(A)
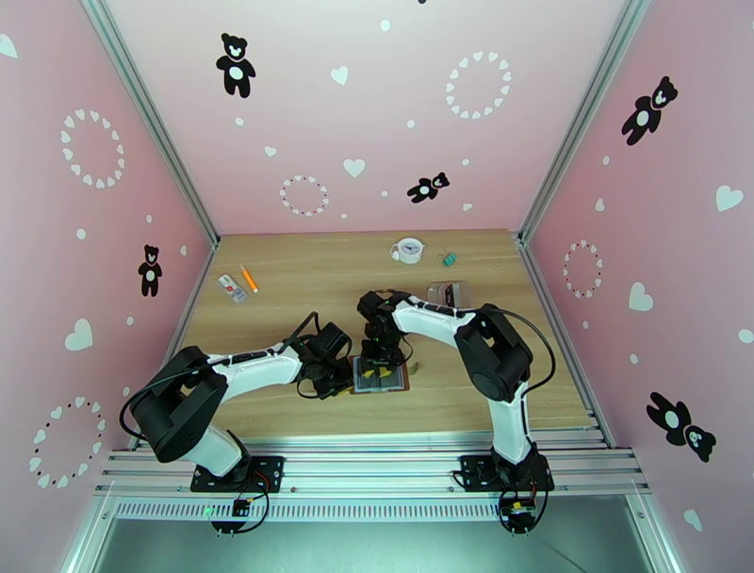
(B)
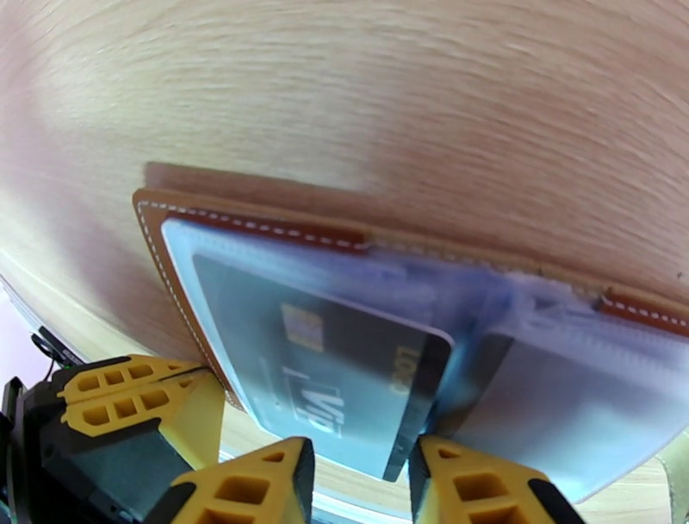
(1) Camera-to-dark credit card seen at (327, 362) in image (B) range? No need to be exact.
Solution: around 8 cm
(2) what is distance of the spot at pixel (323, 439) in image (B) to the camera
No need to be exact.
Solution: around 11 cm
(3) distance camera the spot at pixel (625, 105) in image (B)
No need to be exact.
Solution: around 3 cm
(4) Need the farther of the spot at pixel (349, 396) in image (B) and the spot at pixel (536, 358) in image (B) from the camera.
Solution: the spot at pixel (349, 396) in image (B)
